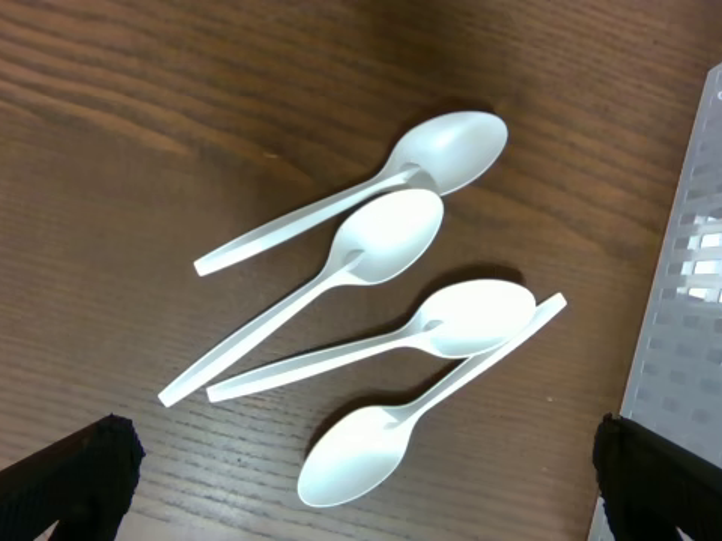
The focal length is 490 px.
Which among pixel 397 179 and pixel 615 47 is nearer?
pixel 397 179

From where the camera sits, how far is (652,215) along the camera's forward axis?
270 mm

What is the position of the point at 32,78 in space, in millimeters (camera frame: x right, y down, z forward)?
(-160, -93, 235)

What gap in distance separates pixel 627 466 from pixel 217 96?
0.765 ft

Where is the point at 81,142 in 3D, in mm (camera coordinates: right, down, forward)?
(-137, -63, 237)

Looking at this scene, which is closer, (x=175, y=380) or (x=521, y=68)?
(x=175, y=380)

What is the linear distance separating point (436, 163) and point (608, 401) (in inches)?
6.34

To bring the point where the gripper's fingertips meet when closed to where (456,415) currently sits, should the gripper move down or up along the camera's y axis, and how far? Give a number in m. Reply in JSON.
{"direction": "down", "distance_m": 0.043}

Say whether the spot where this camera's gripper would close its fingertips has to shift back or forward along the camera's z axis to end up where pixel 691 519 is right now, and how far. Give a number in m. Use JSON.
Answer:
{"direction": "back", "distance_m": 0.026}

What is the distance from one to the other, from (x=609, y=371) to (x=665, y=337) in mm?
35

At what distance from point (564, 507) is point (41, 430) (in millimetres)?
273

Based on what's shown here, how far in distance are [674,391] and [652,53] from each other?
7.25 inches

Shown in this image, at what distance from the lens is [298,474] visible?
0.814ft

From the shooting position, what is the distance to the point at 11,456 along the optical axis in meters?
0.233

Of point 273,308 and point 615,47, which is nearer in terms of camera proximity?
point 273,308

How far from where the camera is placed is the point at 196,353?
243 mm

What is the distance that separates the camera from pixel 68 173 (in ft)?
0.777

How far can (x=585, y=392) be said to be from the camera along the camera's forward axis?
0.265m

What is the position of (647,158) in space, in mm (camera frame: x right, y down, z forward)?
(159, -62, 270)

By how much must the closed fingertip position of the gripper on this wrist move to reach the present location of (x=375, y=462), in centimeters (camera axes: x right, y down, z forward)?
(0.8, 6.2, 14.7)

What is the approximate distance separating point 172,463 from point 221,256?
106mm

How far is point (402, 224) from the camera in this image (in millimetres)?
242

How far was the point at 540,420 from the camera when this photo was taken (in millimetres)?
262

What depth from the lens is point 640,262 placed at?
0.269 metres

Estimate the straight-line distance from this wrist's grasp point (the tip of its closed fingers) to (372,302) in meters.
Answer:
0.158
